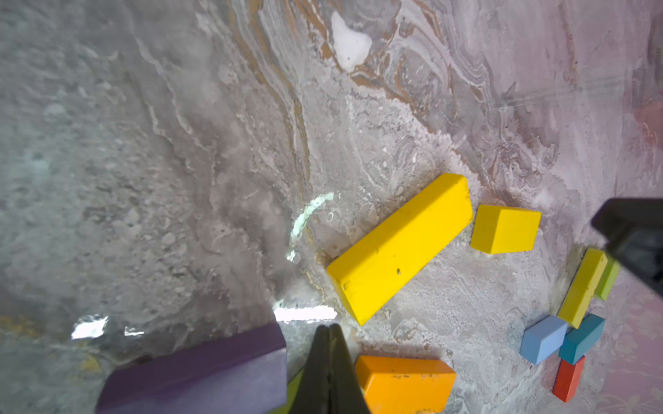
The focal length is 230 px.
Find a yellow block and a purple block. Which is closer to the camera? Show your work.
Yellow block: pixel (378, 265), depth ≈ 11.1 cm
Purple block: pixel (229, 375), depth ≈ 8.6 cm
Depths: 8.6 < 11.1
Answer: purple block
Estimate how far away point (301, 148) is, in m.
0.099
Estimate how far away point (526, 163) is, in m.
0.185
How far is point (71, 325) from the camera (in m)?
0.075
